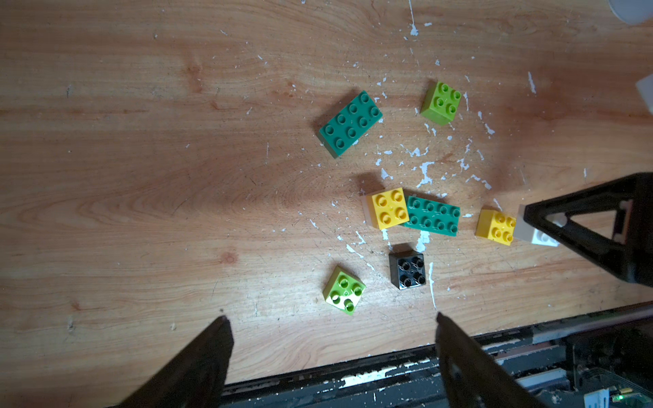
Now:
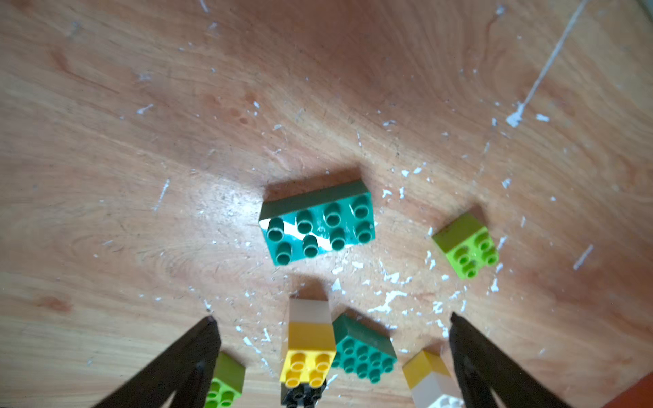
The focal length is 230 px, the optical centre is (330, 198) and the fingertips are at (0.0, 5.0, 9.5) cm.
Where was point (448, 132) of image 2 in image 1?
[386, 53]
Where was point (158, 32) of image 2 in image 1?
[247, 76]
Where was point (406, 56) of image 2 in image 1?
[345, 33]
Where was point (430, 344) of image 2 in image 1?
[484, 200]
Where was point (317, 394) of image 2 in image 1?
[420, 271]
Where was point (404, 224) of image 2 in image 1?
[398, 113]
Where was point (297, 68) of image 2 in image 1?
[303, 61]
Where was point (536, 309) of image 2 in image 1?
[539, 135]
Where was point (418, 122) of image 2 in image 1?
[368, 57]
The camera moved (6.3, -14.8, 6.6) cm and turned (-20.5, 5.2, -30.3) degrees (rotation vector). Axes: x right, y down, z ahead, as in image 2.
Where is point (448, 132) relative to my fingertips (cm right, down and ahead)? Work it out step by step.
Same point in image 1: (386, 53)
Lens distortion: small, but non-square pixels can throw off triangulation
Depth by eye: about 14.1 cm
Right of the camera: about 7.2 cm
Down from the camera: about -3.8 cm
Offset = (right, down, depth) - fingertips = (7.2, -3.8, 14.1) - (0.0, 5.0, 9.5) = (7.2, -8.8, 4.6) cm
Between the fingers? no
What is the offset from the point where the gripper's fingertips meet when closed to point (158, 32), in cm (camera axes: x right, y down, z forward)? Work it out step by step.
Same point in image 1: (247, 76)
Lens distortion: small
Without the rotation = (247, 76) rotated by (20.5, -5.2, 30.3) degrees = (319, -113)
Disparity in x = 319 - 158 = 161 px
Pixels from centre = 319 - 330 = -11 px
Depth = (focal length * move right - pixels from centre * move ahead) / disparity = (230 * 6.3 - (-11) * 6.6) / 161 = (1449 - (-72.6)) / 161 = 1521.6 / 161 = 9.5 cm
Right of the camera: about -7.1 cm
Down from the camera: about -6.4 cm
Offset = (right, down, depth) - fingertips = (-7.1, -6.4, 9.5) - (0.0, 5.0, 9.5) = (-7.1, -11.4, 0.0) cm
Between the fingers? no
